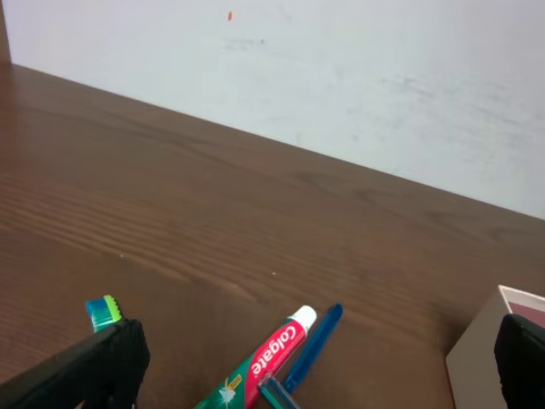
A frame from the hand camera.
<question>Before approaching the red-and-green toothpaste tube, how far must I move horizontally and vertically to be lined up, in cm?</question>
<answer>4.4 centimeters to the left and 13.9 centimeters down</answer>
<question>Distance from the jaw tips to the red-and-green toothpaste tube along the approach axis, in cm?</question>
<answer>8.8 centimeters</answer>
